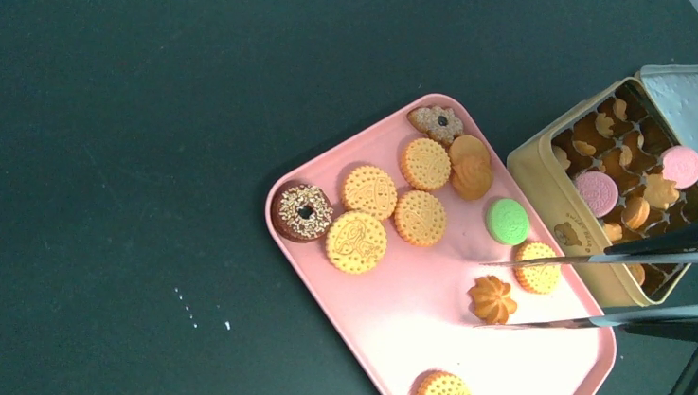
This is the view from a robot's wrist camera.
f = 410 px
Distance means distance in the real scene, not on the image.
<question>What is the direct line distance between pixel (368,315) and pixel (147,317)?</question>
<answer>Roughly 15.2 cm.</answer>
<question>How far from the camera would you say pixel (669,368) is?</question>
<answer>Roughly 40.8 cm.</answer>
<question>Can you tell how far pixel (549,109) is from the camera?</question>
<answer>Roughly 44.9 cm.</answer>
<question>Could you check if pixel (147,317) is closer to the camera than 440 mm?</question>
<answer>Yes.</answer>
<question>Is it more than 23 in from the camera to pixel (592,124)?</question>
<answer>No.</answer>
